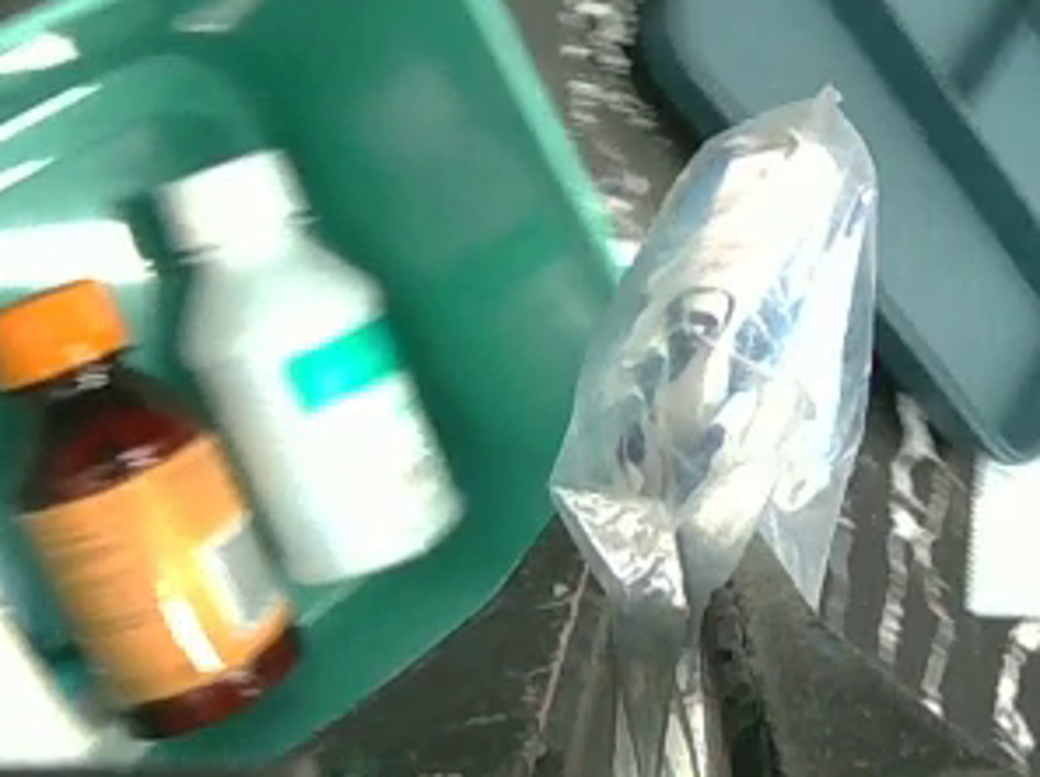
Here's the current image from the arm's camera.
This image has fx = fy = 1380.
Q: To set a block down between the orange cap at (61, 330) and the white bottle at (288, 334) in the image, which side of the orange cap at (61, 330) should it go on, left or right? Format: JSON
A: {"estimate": "right"}
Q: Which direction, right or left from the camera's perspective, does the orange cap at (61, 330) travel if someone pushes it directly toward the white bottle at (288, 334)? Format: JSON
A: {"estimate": "right"}
